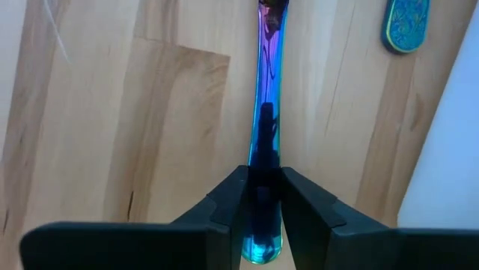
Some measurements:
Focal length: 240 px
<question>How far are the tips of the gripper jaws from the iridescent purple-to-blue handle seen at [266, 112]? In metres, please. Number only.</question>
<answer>0.030</answer>
